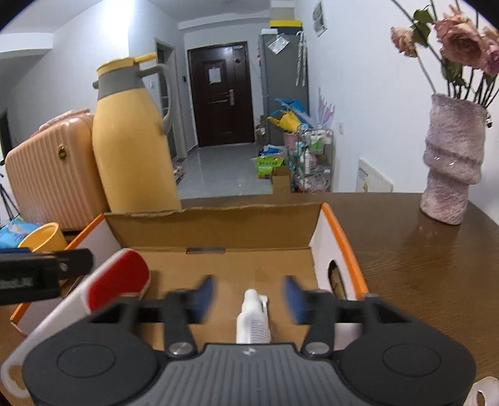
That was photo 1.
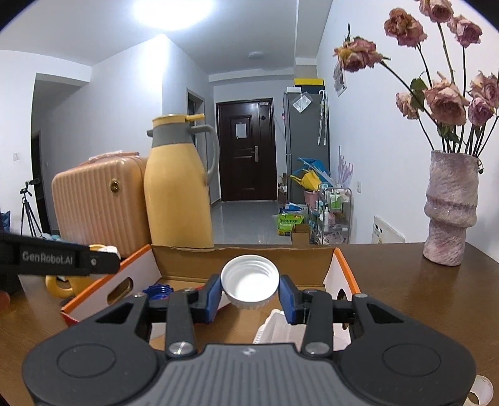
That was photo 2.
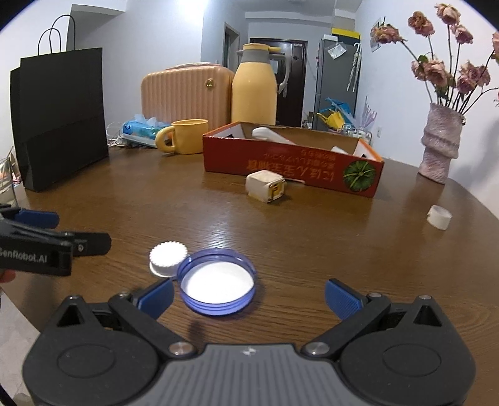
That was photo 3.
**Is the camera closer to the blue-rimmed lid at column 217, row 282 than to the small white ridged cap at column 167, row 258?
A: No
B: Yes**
B

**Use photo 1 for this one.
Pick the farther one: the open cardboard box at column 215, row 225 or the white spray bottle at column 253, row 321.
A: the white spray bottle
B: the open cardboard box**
B

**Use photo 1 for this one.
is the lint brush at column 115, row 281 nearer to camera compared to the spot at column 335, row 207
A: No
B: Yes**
B

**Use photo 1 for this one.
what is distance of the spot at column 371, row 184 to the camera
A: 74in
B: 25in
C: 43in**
C

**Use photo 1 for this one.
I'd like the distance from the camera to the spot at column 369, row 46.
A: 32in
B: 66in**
A

